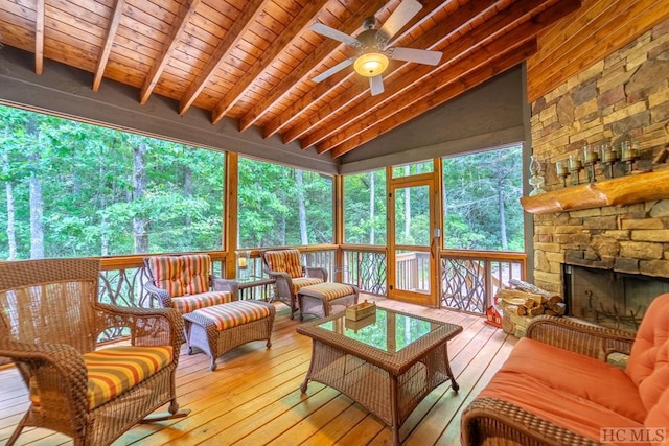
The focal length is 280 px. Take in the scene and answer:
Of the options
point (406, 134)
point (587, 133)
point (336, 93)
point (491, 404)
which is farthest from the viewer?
point (406, 134)

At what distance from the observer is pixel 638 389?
4.59 feet

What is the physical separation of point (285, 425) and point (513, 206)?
382 centimetres

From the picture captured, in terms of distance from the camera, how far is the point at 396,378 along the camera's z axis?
65.2 inches

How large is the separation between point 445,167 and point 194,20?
3.79 metres

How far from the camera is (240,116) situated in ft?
14.5

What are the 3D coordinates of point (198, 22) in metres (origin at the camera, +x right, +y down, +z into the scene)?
(-1.30, -1.91, 2.70)

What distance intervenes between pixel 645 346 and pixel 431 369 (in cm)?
115

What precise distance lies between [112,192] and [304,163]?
2978 millimetres

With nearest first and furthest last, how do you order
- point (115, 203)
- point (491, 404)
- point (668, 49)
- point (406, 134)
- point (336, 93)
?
point (491, 404), point (668, 49), point (115, 203), point (336, 93), point (406, 134)

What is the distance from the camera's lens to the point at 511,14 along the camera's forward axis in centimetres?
299

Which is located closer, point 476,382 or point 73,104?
point 476,382

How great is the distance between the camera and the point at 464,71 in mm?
3658

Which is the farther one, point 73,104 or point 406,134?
point 406,134

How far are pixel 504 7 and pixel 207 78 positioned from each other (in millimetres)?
3314

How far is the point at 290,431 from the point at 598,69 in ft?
13.5

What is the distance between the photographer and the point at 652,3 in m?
2.30

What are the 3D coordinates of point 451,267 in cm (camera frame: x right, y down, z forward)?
(185, 71, 452)

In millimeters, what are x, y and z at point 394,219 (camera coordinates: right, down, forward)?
(1090, -57, 5148)

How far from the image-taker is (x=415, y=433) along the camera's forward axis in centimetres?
175

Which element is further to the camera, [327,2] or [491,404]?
[327,2]

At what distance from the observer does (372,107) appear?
14.0ft

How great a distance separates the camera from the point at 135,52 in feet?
9.68
